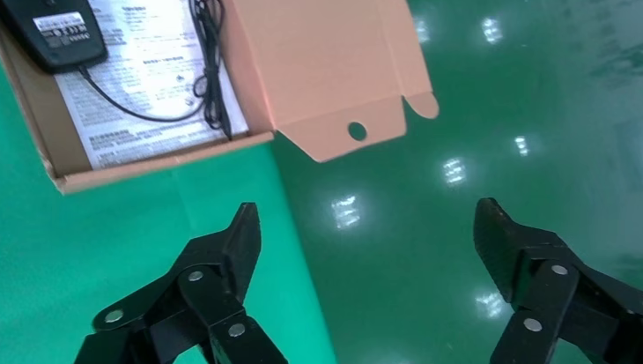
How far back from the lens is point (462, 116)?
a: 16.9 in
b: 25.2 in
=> b
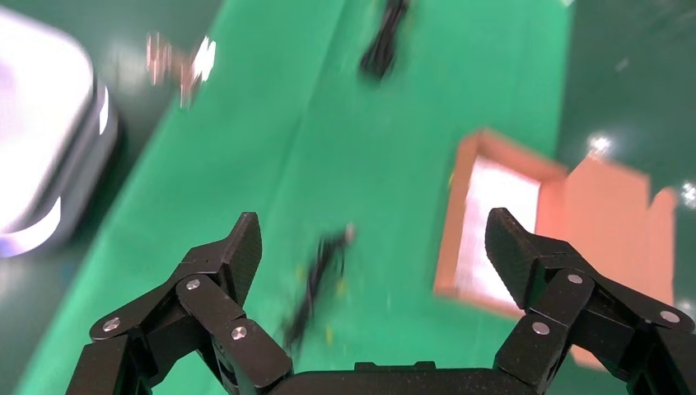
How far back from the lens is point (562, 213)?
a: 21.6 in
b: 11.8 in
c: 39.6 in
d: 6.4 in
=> a
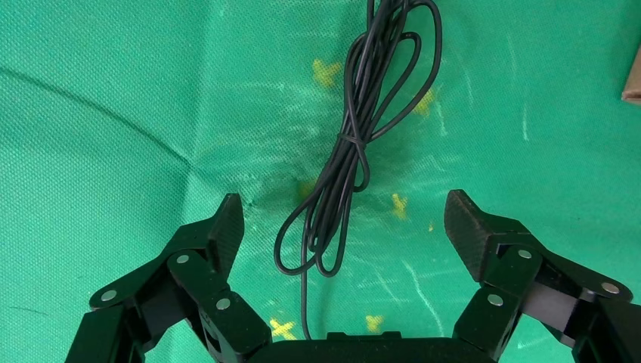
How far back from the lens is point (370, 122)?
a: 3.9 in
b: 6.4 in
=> b
